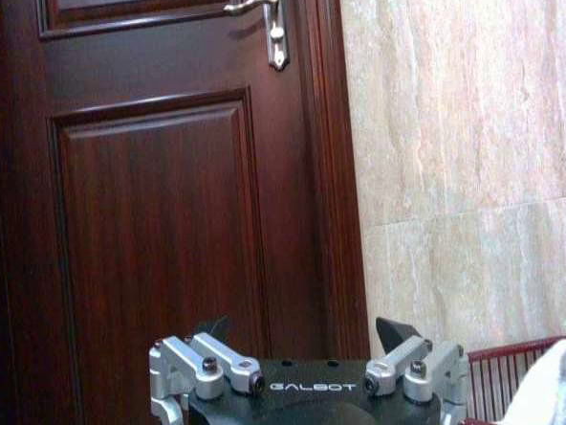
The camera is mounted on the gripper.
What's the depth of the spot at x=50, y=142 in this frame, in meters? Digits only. 0.689
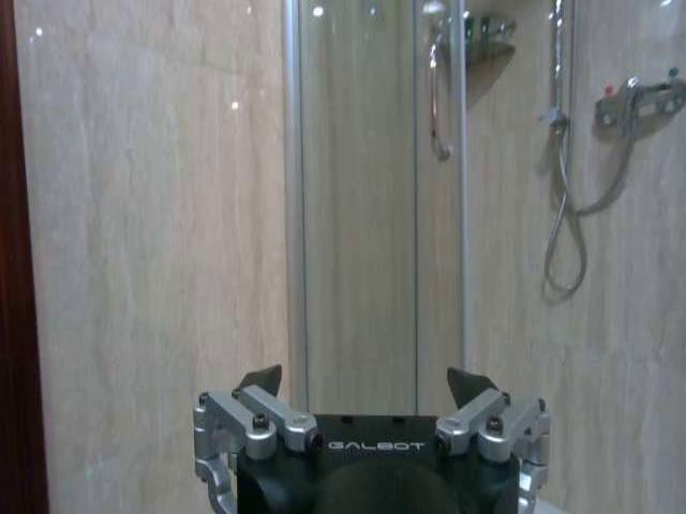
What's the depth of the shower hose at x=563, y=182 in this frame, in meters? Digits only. 1.209
